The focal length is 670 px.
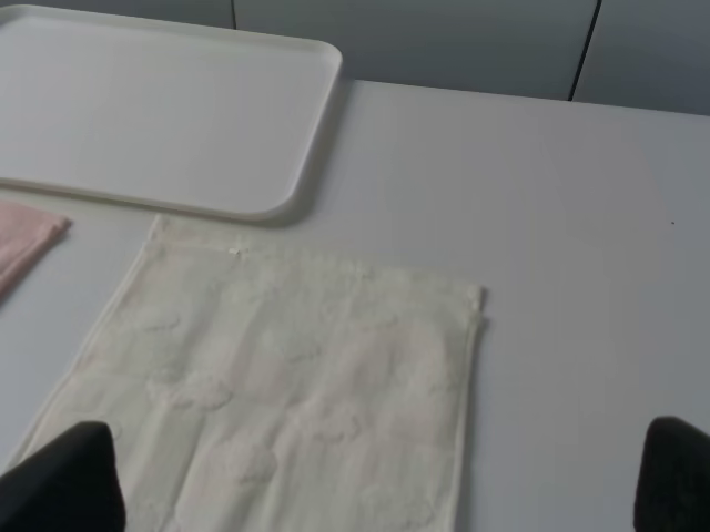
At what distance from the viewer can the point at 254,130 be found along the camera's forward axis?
606 mm

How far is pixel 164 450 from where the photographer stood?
0.39m

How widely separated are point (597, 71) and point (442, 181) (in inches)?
11.41

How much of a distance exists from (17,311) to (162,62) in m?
0.31

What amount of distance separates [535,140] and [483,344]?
230 mm

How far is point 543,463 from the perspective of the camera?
396 mm

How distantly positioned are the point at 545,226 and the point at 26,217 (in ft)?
1.30

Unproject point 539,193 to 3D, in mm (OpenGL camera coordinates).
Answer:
(148, 61, -551)

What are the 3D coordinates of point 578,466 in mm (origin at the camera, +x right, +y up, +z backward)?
(128, -115, -396)

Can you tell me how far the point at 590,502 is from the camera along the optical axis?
0.38 metres

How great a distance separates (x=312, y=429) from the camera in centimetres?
40.4

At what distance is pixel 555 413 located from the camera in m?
0.42

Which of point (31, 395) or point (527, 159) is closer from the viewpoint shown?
point (31, 395)

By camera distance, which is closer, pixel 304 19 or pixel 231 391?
pixel 231 391

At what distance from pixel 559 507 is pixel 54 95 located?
536 mm

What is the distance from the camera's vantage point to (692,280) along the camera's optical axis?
1.619ft

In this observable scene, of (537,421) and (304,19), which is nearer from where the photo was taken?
(537,421)

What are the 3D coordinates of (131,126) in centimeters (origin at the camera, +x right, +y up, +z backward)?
(-19.8, 12.4, -59.8)

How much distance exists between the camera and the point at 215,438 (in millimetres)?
398

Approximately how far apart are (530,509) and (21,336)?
13.14 inches

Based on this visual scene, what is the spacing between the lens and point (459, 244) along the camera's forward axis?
1.677 ft
